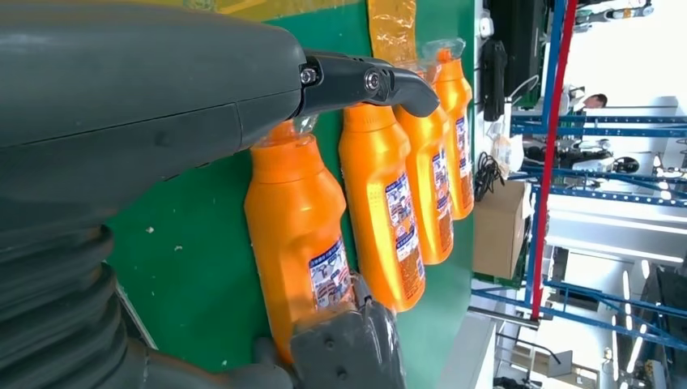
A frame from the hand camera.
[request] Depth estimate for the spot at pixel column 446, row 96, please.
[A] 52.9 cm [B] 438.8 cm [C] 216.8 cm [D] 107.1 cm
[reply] [A] 52.9 cm
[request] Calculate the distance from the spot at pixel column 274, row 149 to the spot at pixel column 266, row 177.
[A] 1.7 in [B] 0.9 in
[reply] [B] 0.9 in
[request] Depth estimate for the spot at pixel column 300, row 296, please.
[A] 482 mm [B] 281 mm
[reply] [B] 281 mm
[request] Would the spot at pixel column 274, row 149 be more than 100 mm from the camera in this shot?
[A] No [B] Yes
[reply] [B] Yes
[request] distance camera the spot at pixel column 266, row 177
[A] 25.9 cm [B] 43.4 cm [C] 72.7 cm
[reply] [A] 25.9 cm
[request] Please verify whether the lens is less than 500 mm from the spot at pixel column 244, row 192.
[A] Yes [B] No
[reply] [A] Yes
